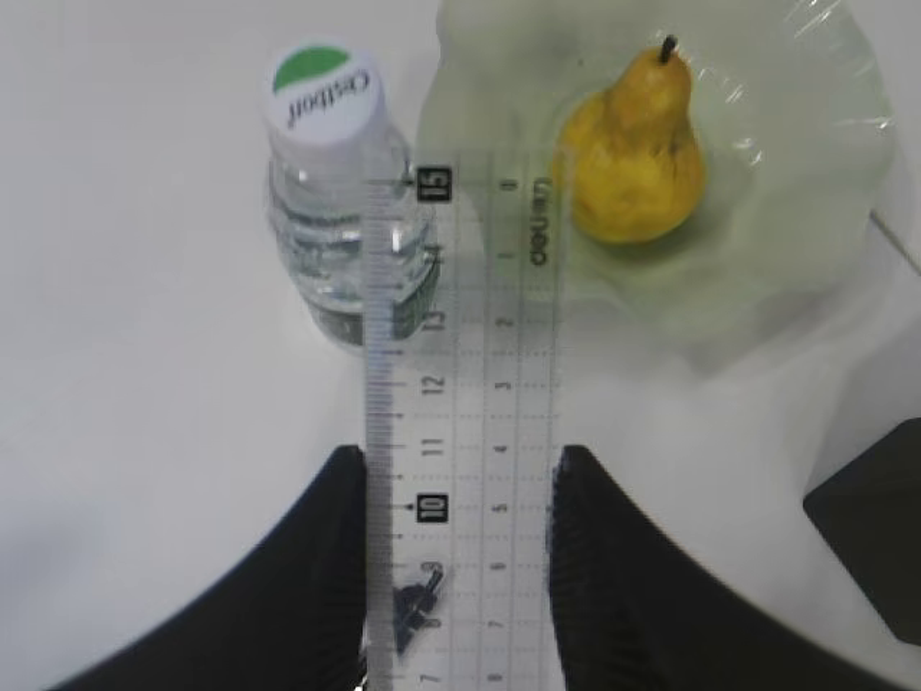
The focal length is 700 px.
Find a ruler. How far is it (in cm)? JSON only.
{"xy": [462, 446], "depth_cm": 11.4}
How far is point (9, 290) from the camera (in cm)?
34.7
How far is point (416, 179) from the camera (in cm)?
10.6
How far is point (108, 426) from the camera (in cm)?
33.1
